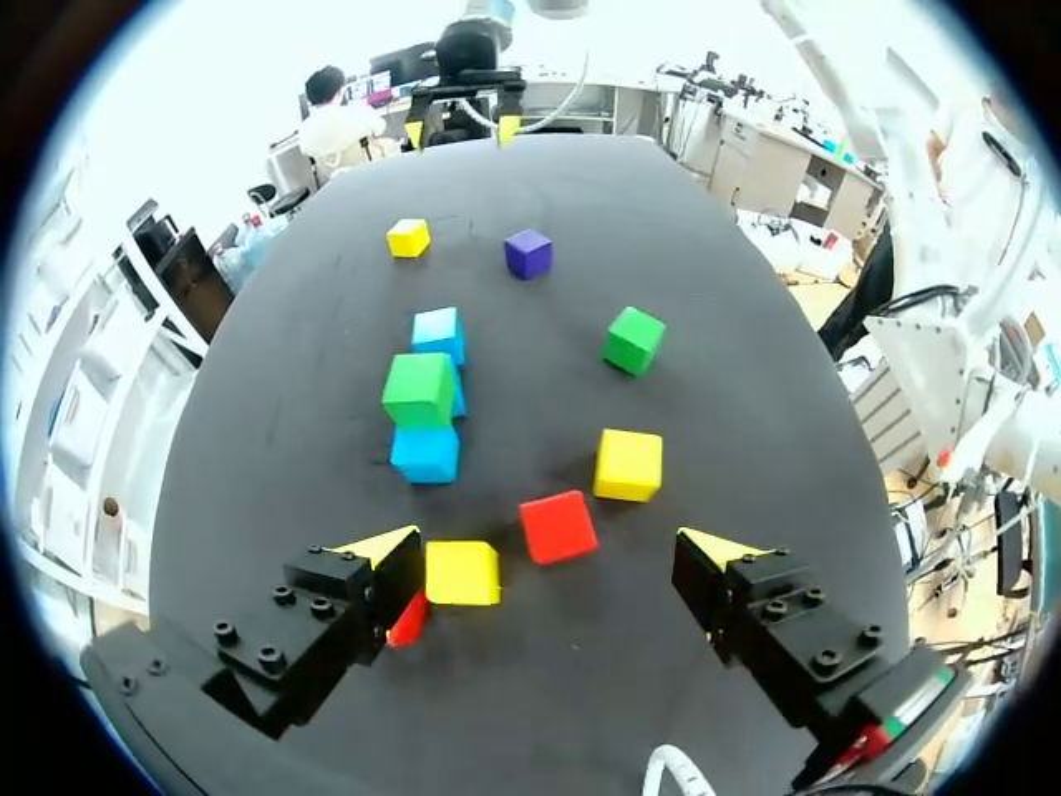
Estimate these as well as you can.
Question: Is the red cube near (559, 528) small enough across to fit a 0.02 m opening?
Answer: no

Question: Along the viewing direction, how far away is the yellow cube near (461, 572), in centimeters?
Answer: The camera is 14.5 cm from the yellow cube near (461, 572).

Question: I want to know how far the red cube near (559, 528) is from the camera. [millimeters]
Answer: That's 159 mm.

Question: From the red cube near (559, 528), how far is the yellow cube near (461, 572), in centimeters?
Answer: My estimate is 5.1 cm.

